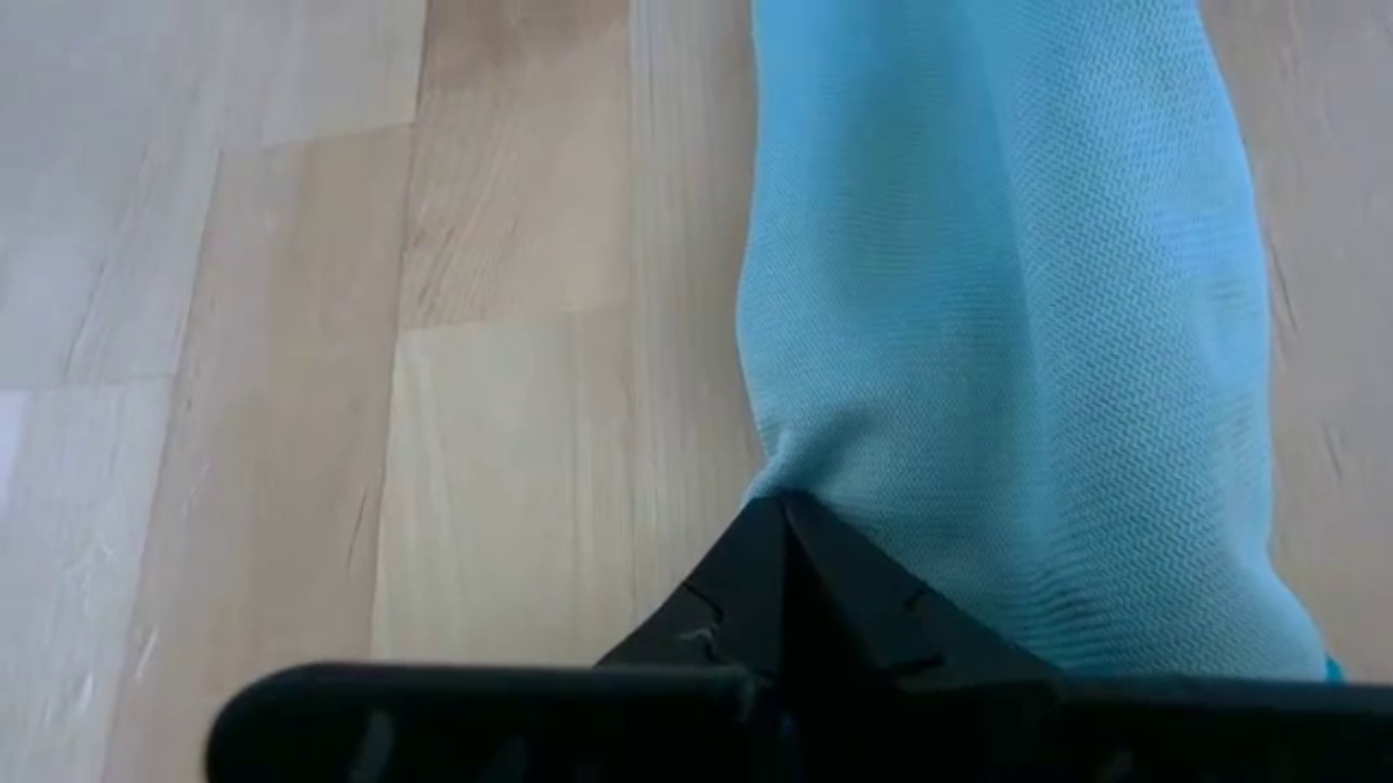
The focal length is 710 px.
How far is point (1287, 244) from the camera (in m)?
0.12
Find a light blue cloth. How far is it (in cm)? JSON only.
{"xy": [1004, 286], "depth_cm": 10.3}
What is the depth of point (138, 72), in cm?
16.1
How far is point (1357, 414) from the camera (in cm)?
11.0
